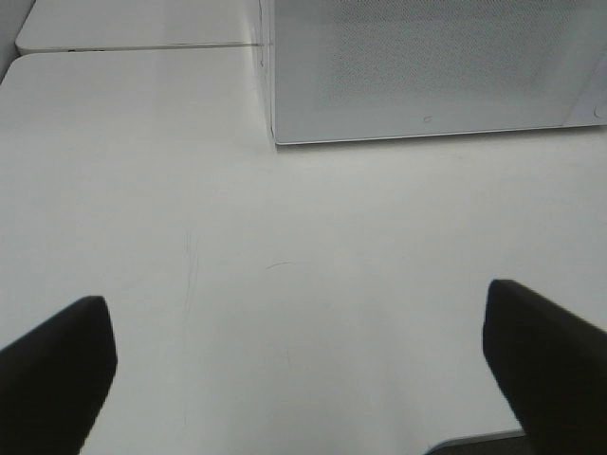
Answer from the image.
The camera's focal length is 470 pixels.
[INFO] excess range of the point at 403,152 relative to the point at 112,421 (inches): 8
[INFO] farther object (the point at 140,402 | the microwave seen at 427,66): microwave seen at 427,66
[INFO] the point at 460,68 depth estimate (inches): 20
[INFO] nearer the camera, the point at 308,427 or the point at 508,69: point at 308,427
